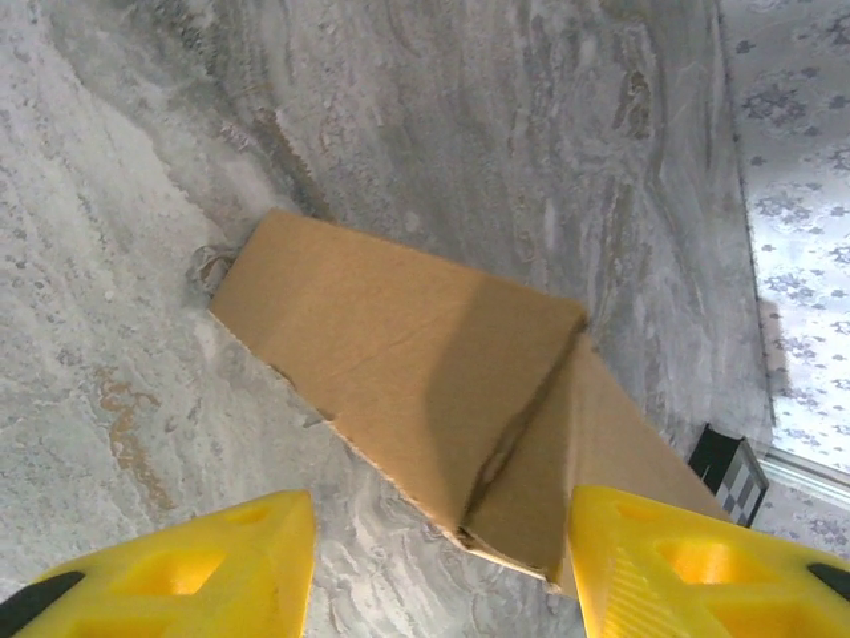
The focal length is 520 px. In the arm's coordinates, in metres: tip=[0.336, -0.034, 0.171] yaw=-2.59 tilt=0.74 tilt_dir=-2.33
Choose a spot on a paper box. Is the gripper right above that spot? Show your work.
Paper box: at (399, 339)
Going straight down, the gripper lands at: (180, 328)
Gap right in the picture ≈ 0.022 m
Gap up in the picture ≈ 0.018 m (measured in the arm's xy plane; from this camera angle, the point appears below the landing spot)
Picture right, in the arm's axes = (cos(yaw), sin(yaw)) = (cos(-2.59), sin(-2.59)) = (-0.852, -0.524)
Picture up, in the arm's axes = (-sin(yaw), cos(yaw)) = (0.524, -0.852)
Move = gap right × picture right + gap up × picture up = 0.022 × (-0.852, -0.524) + 0.018 × (0.524, -0.852) = (-0.009, -0.027) m
Goal = tip + move = (0.336, -0.034) + (-0.009, -0.027) = (0.327, -0.061) m
Distance to move = √((-0.009)² + (-0.027)²) = 0.028 m
Lined up (within 0.02 m)? 0.028 ≥ 0.02, so no
